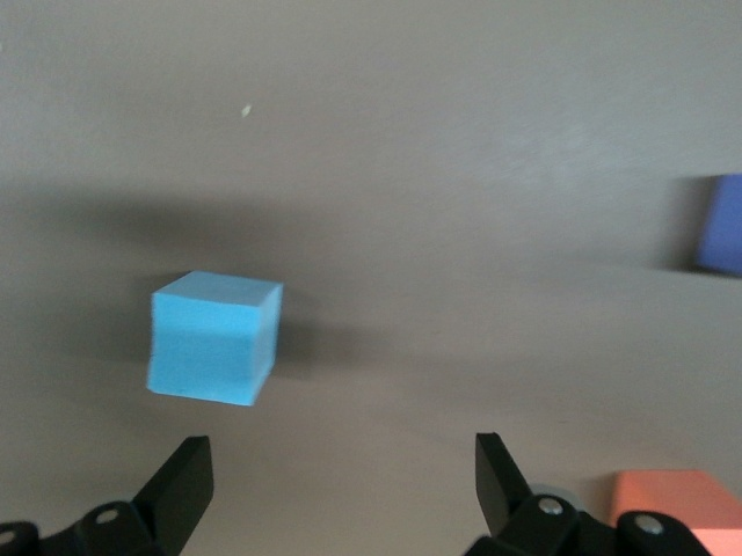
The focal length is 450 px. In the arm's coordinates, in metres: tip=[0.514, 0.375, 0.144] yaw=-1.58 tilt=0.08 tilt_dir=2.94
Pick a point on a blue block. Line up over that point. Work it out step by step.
Blue block: at (215, 321)
Spot straight below the gripper: (359, 325)
Error right in the picture ≈ -0.076 m
Error up in the picture ≈ 0.021 m
Picture right, in the arm's axes = (cos(yaw), sin(yaw)) = (cos(-1.58), sin(-1.58)) = (-0.009, -1.000)
Picture up, in the arm's axes = (-sin(yaw), cos(yaw)) = (1.000, -0.009)
Move = error right × picture right + error up × picture up = -0.076 × (-0.009, -1.000) + 0.021 × (1.000, -0.009) = (0.022, 0.076) m
New position = tip + move = (0.514, 0.375) + (0.022, 0.076) = (0.536, 0.451) m
Length of the move = √(0.022² + 0.076²) = 0.079 m
Lined up to begin with (within 0.02 m)? 0.079 ≥ 0.02, so no
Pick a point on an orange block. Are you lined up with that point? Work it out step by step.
Orange block: at (689, 495)
Spot straight below the gripper: (359, 325)
Error right in the picture ≈ 0.229 m
Error up in the picture ≈ -0.122 m
Picture right, in the arm's axes = (cos(yaw), sin(yaw)) = (cos(-1.58), sin(-1.58)) = (-0.009, -1.000)
Picture up, in the arm's axes = (-sin(yaw), cos(yaw)) = (1.000, -0.009)
Move = error right × picture right + error up × picture up = 0.229 × (-0.009, -1.000) + (-0.122) × (1.000, -0.009) = (-0.124, -0.228) m
New position = tip + move = (0.514, 0.375) + (-0.124, -0.228) = (0.390, 0.147) m
Length of the move = √((-0.124)² + (-0.228)²) = 0.260 m
Lined up (within 0.02 m)? 0.260 ≥ 0.02, so no
